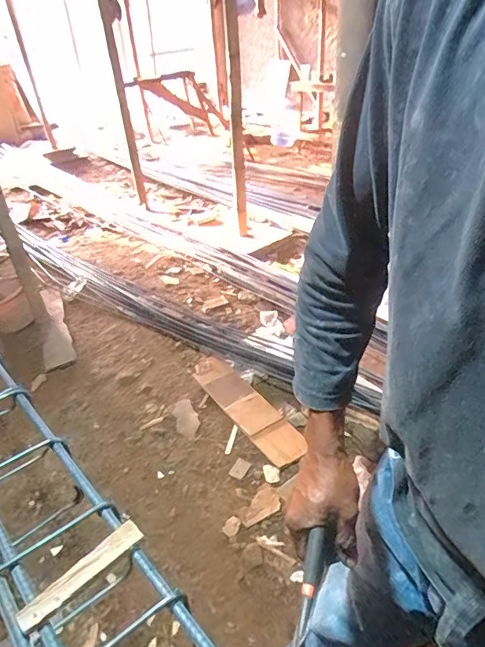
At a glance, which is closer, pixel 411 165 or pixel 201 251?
pixel 411 165

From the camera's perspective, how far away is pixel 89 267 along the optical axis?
252.3cm

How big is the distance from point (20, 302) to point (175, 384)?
90.0cm

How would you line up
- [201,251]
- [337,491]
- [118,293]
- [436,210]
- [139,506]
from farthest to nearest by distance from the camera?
[201,251], [118,293], [139,506], [337,491], [436,210]

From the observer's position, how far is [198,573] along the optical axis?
3.913 feet

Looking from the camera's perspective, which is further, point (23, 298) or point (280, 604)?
point (23, 298)

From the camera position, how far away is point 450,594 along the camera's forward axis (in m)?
0.376

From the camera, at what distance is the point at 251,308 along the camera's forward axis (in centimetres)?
215.6

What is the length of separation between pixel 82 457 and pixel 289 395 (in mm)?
760

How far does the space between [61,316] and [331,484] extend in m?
1.912

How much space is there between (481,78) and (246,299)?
6.556 ft

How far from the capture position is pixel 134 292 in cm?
233.1

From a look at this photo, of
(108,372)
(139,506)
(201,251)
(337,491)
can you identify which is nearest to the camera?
(337,491)

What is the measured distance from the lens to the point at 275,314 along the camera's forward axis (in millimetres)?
2080

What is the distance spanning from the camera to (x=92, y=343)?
1942mm

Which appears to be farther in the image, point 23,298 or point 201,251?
point 201,251

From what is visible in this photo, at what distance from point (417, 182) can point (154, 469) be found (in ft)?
4.497

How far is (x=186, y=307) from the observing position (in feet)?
7.224

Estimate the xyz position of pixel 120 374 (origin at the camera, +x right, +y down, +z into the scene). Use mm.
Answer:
(-495, 208, 1799)

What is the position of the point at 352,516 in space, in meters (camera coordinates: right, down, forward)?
(0.122, 0.214, 0.492)

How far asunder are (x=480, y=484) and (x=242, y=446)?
49.42 inches

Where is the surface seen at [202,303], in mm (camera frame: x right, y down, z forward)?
(-198, -100, 2214)

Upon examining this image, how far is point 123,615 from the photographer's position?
1125 millimetres
